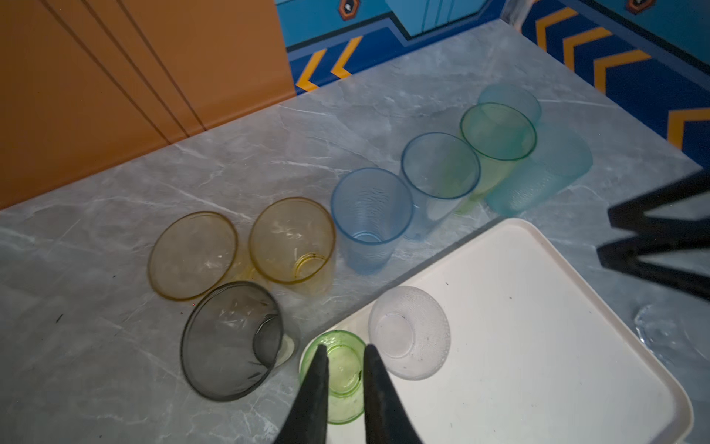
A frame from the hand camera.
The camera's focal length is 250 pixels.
Question: In which direction and by how much should the end effector translate sideways to align with the tray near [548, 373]? Tell me briefly.
Answer: Approximately 0.247 m right.

Question: In the gripper's frame of reference, is the tray up or down from the jaws' axis, and how much? Tell me briefly.
Answer: Moving 0.204 m down aligns it.

Question: What distance along the pointing axis separates the jaws from the tray? Tell me briefly.
Answer: 0.125 m more.

